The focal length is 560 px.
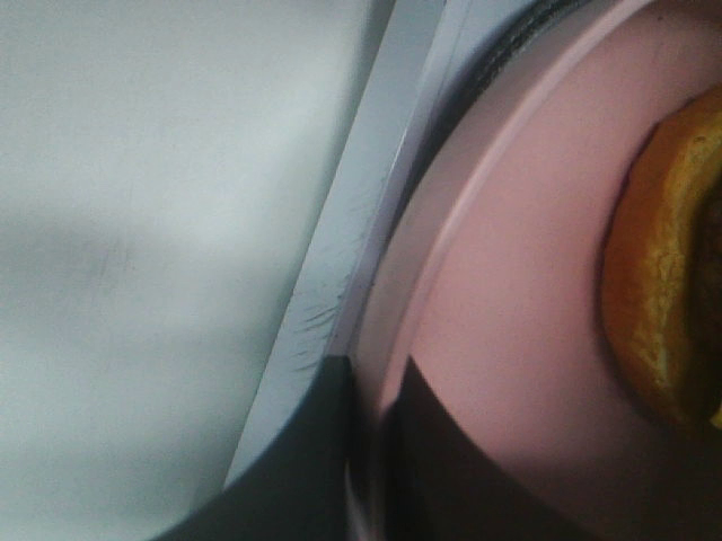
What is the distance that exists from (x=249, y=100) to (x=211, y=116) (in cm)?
1.4

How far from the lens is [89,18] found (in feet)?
0.521

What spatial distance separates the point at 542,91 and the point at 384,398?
55mm

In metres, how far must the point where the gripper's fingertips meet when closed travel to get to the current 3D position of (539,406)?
0.040

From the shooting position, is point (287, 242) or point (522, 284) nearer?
point (522, 284)

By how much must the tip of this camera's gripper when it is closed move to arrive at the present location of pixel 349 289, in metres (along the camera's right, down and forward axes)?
(-0.004, -0.019, 0.045)

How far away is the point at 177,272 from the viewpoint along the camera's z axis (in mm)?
185

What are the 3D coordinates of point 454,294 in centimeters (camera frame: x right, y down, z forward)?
(1.8, 0.9, 10.9)

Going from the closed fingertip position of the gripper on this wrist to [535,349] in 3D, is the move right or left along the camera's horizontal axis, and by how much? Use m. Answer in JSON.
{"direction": "right", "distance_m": 0.037}

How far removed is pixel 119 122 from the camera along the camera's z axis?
167 millimetres

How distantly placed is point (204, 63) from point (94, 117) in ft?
0.121

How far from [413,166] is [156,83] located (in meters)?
0.081

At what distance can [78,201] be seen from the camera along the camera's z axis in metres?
0.166

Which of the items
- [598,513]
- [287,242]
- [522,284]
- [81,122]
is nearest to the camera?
[522,284]

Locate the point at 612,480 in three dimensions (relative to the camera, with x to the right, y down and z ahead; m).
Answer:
(0.061, 0.056, 0.137)

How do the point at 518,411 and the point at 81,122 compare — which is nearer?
the point at 518,411

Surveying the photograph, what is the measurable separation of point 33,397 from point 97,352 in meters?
0.021

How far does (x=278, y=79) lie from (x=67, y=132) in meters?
0.067

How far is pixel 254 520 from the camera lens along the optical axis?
62mm

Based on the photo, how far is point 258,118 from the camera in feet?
0.622

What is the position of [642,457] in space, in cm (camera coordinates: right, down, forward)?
(6.9, 5.1, 13.9)

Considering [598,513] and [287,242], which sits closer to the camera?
[598,513]

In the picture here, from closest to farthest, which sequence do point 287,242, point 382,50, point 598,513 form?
point 598,513 → point 382,50 → point 287,242

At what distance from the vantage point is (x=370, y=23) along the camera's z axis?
0.204 meters

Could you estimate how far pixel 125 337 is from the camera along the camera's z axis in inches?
7.10

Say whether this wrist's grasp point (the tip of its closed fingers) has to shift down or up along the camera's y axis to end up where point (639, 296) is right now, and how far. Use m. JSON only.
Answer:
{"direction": "up", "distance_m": 0.021}

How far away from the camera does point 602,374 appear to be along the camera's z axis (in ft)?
0.432
